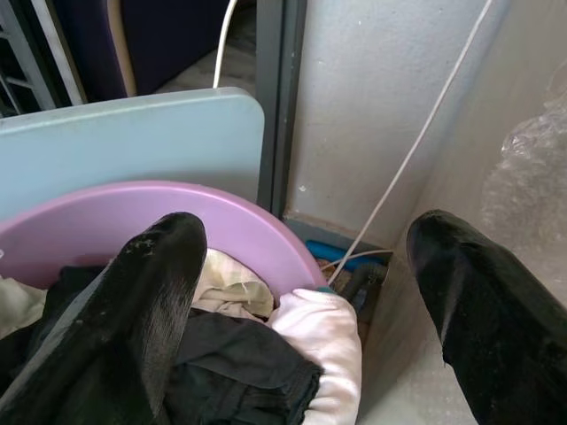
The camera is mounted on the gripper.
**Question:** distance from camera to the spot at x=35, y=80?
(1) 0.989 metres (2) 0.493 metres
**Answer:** 1

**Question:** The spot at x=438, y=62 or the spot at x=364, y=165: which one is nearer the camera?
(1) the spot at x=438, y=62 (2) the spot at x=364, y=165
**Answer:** 1

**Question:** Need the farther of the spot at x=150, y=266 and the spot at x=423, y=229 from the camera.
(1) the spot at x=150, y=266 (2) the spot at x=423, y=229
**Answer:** 2

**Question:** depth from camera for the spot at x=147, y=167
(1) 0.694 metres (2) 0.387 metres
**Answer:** 2

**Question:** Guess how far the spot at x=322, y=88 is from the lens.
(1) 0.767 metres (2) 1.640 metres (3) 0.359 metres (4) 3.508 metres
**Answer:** 1

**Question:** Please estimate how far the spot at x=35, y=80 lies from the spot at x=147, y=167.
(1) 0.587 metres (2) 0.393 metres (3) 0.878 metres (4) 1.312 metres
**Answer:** 3

